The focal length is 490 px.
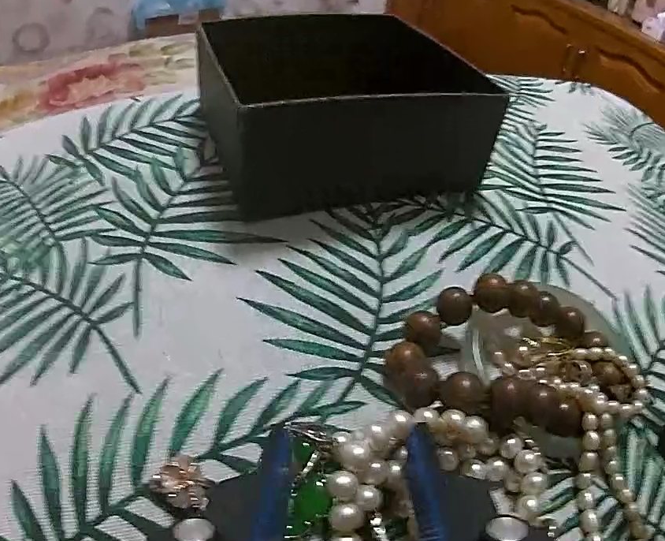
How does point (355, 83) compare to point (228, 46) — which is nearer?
point (228, 46)

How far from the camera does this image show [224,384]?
15.2 cm

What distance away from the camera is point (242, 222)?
210 millimetres

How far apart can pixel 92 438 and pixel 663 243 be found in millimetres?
300

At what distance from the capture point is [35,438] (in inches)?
5.08

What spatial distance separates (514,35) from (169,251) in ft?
5.489

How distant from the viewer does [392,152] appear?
8.18 inches

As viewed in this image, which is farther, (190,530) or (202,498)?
(202,498)

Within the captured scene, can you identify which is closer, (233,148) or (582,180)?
(233,148)

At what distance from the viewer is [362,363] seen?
16.3 centimetres

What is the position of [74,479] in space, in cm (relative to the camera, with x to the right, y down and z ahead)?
(-7.9, 6.1, 12.2)

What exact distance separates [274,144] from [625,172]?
254 millimetres

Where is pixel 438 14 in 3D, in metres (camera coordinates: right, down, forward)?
(0.426, -1.077, 1.792)

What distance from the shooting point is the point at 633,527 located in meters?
0.121

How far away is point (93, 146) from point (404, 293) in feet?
0.641

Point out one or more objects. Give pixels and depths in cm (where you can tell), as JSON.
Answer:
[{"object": "brown wooden bead bracelet", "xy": [477, 369]}, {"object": "small rose-coloured trinket", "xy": [183, 478], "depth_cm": 12.2}, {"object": "black open box", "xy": [351, 128], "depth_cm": 19.1}, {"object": "wooden sideboard", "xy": [626, 48], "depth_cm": 110.2}]

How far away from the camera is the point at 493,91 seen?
21.6 centimetres

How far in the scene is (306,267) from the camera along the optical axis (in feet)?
0.634
